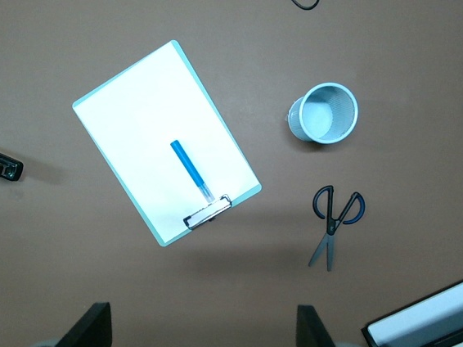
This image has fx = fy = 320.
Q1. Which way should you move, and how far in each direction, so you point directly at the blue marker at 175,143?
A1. Left: 7.8 centimeters, up: 10.9 centimeters

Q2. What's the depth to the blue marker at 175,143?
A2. Approx. 56.4 centimeters

